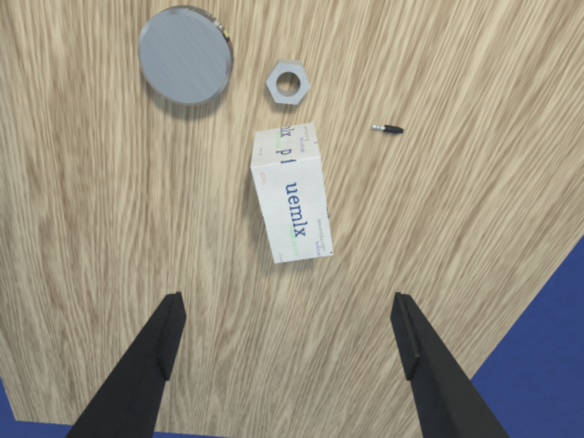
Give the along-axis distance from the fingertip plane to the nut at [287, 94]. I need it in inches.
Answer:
12.0 in
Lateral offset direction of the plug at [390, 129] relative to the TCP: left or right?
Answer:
Right
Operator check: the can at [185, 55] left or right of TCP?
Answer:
Left
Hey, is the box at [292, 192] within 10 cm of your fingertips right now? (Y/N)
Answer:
N
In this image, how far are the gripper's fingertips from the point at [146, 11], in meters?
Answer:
0.346 m
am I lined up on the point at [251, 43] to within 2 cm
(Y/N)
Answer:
N
